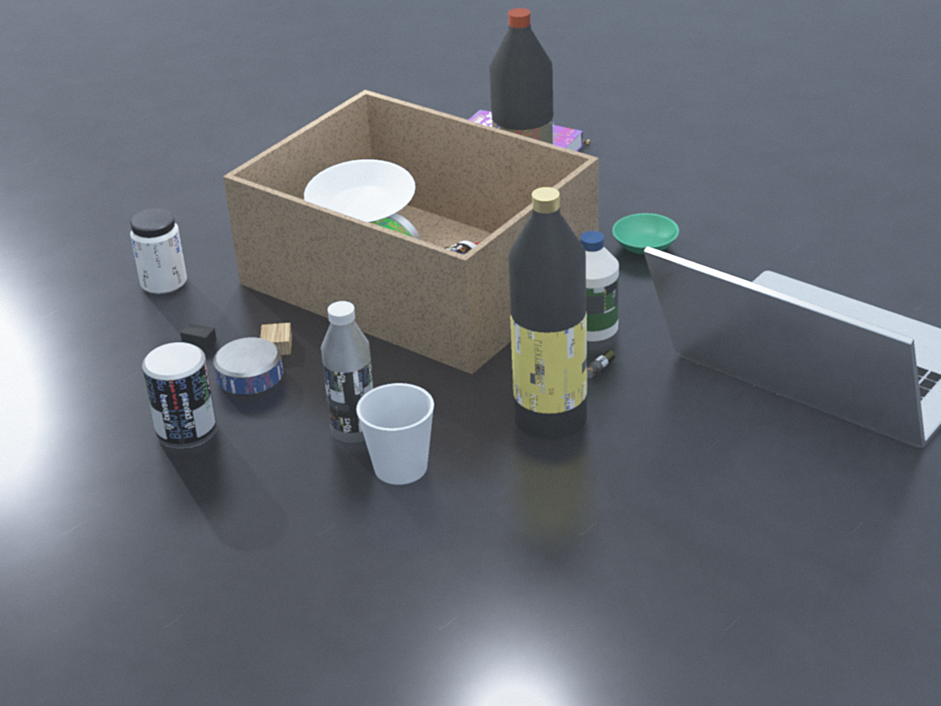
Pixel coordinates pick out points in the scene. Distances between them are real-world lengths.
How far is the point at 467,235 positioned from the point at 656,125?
17.33 inches

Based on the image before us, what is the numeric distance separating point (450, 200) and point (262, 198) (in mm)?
326

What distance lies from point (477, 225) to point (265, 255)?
1.077 ft

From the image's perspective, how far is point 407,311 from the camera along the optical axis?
6.667 ft

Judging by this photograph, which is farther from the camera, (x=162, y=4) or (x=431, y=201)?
(x=162, y=4)

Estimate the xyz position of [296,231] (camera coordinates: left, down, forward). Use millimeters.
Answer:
(228, -159, 2085)

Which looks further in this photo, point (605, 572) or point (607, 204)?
point (607, 204)

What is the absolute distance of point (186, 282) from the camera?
2228 mm

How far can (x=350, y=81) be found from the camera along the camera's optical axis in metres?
2.729

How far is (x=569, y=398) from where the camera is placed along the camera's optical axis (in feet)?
6.144

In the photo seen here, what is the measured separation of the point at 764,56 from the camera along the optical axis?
273.5cm

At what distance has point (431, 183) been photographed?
2.315m

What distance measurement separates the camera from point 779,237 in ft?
7.386

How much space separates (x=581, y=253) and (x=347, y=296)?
16.39 inches

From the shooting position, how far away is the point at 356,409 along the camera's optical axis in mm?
1886

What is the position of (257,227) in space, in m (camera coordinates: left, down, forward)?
(0.285, -0.168, 2.130)
